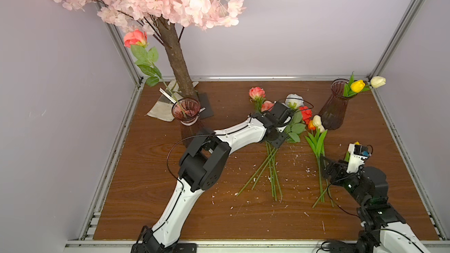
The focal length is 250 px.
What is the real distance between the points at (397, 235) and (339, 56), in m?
0.783
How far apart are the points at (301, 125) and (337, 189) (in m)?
0.273
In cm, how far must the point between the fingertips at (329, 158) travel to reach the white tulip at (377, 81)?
30.2
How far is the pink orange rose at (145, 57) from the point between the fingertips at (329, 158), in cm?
69.9
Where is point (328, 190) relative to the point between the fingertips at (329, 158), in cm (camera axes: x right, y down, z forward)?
0.0, 11.7, 1.3
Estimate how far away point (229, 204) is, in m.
0.856
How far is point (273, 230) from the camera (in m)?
0.801
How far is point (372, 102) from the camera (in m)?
1.163
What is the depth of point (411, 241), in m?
0.541
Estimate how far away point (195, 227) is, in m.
0.811
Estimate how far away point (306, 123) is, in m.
1.037
